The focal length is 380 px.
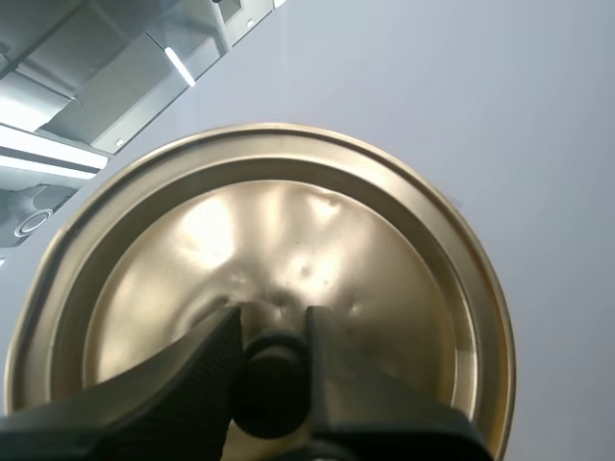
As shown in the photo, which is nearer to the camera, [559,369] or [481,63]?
[559,369]

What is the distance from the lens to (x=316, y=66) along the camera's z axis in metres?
0.371

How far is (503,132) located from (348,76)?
15.7 centimetres

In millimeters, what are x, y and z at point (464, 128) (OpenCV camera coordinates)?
(142, -96, 351)

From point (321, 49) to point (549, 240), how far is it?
280 millimetres

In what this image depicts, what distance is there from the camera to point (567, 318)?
0.978ft

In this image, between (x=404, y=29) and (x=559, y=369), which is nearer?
(x=559, y=369)

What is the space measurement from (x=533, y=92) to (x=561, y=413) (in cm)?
29.0

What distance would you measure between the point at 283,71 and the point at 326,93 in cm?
4.9

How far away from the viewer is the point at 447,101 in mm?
361

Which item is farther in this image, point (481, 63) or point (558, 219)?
point (481, 63)

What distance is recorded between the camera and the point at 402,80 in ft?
1.208

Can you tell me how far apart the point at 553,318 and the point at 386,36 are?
0.312 m

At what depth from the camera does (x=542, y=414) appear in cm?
27.8

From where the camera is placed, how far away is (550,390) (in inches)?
11.15

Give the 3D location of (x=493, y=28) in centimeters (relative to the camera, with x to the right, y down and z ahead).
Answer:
(18.9, -21.2, 39.0)

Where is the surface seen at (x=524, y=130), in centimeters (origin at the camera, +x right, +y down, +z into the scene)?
(19.9, -9.5, 35.2)

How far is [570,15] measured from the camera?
387 mm

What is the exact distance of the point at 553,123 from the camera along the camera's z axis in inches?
13.90

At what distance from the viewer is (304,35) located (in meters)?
0.385

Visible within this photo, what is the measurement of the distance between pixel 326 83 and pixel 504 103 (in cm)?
17.6
